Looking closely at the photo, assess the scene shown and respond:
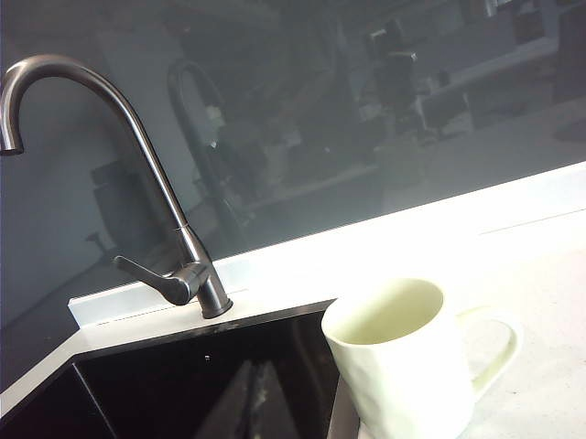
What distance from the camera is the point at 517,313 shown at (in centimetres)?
38.2

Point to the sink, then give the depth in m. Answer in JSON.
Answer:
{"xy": [183, 367], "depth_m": 0.574}

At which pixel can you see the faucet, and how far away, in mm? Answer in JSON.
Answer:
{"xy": [192, 246], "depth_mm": 607}

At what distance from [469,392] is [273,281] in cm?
40.7

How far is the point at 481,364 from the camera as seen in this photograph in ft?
1.11

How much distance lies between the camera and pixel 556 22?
1.604 ft

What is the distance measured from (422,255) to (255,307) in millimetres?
245

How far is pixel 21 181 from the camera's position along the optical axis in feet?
2.38

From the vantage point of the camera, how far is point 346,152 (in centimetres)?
59.2

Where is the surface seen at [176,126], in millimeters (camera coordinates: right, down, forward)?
(-185, -139, 634)

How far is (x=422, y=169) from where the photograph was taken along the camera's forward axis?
576 mm

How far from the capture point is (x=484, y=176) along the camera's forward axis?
0.56 meters

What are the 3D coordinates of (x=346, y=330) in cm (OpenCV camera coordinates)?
(3.6, 8.4, 31.1)

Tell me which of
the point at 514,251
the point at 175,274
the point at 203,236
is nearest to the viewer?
the point at 514,251

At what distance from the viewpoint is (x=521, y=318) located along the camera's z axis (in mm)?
373

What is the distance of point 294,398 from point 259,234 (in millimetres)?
301

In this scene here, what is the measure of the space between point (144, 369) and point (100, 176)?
1.048 feet

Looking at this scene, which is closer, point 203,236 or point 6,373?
point 203,236

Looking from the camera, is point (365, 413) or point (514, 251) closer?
point (365, 413)
